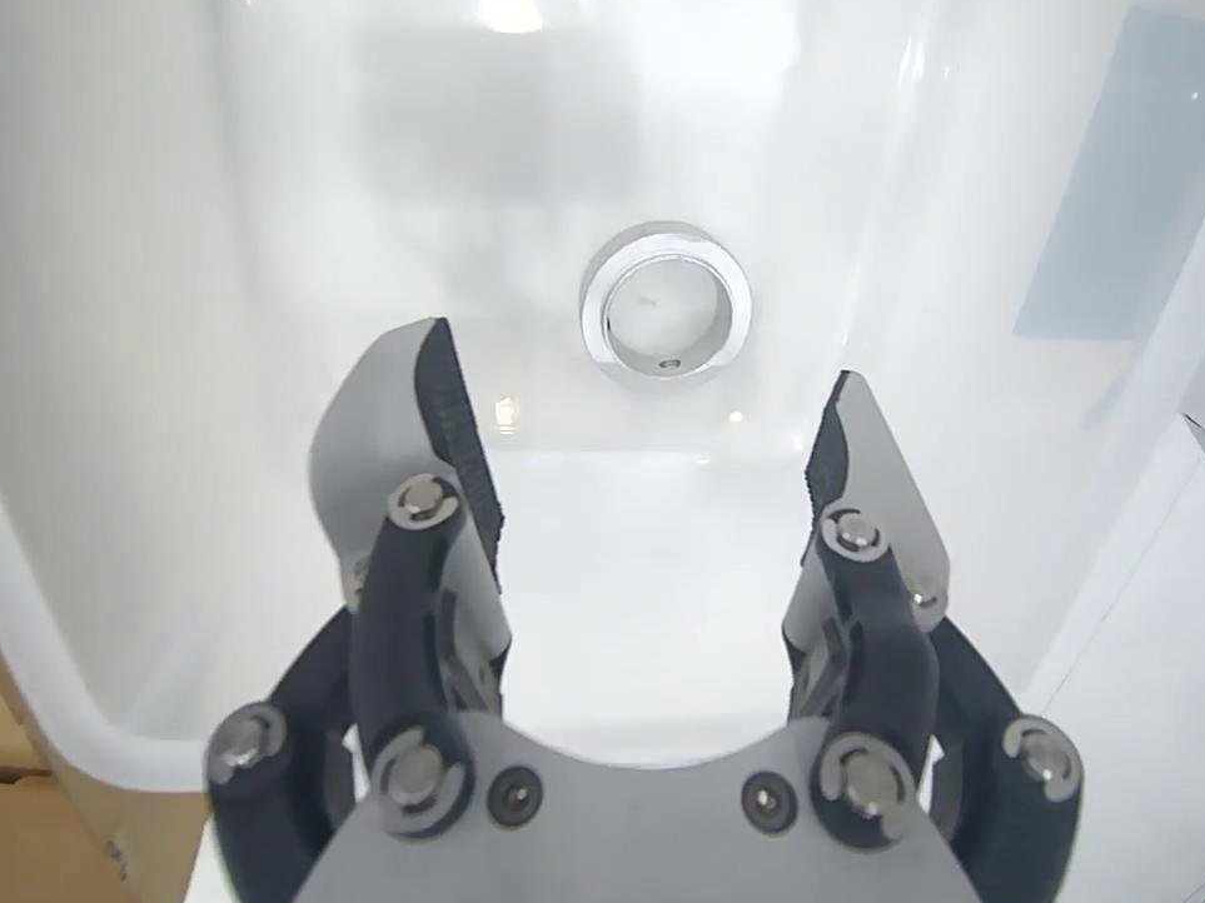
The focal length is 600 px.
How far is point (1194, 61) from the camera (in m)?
0.172
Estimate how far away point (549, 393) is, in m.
0.190
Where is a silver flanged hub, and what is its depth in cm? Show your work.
Position in the image: (663, 292)
Edges: (581, 303), (751, 303)
Span in the image = 751 - 581 = 170 px
Real span ≈ 5.0 cm
Distance = focal length · real span / span in the image = 600 · 5.0 / 170 = 17.6 cm
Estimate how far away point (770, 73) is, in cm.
15.7
